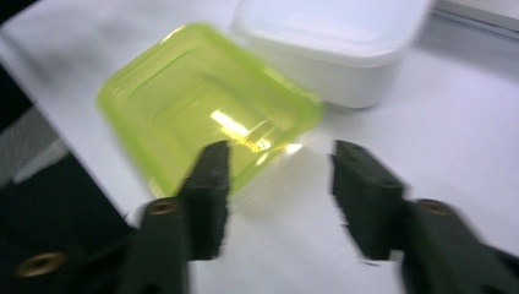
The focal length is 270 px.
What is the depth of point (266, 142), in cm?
21.8
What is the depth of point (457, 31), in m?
0.230
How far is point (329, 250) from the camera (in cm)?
17.3
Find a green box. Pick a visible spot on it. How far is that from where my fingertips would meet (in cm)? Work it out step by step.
Where the fingertips would meet: at (280, 162), depth ≈ 11.2 cm
Green box: at (208, 115), depth ≈ 24.1 cm
Forward = object depth - fingertip depth = 24.1 - 11.2 = 12.9 cm
Right of the fingertips ≈ -5.4 cm
Down from the fingertips ≈ -3.5 cm
Total distance = √(forward² + right² + down²) = √(12.9² + (-5.4)² + (-3.5)²) = 14.4 cm
